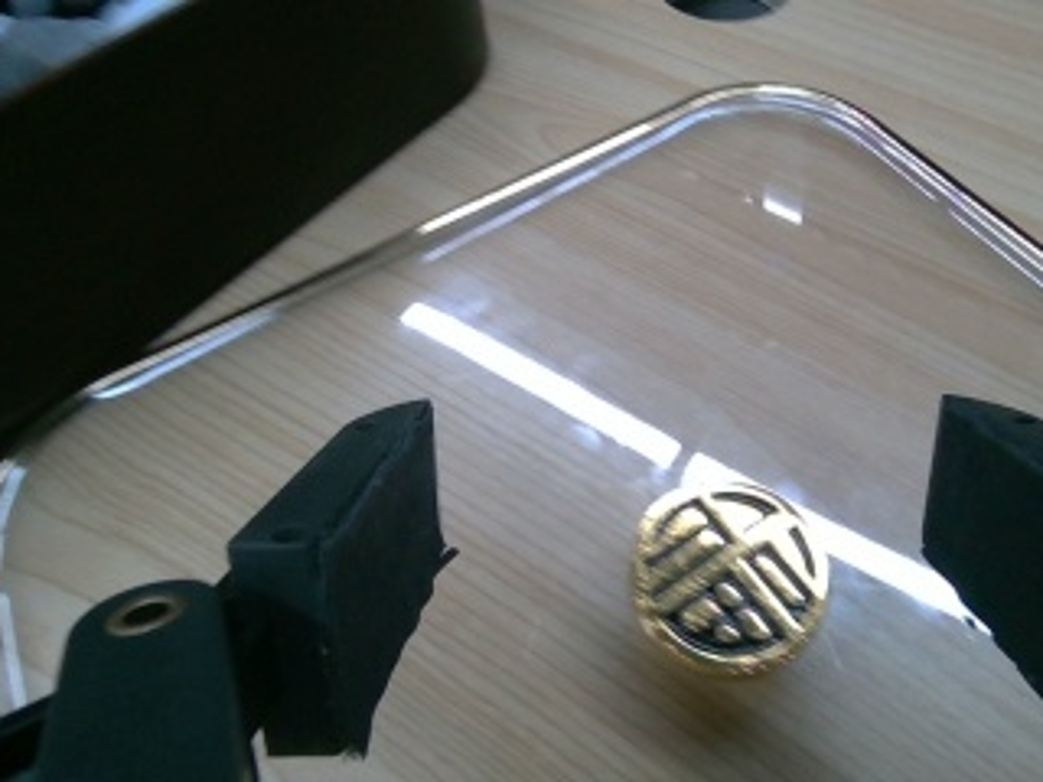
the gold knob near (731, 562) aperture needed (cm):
3
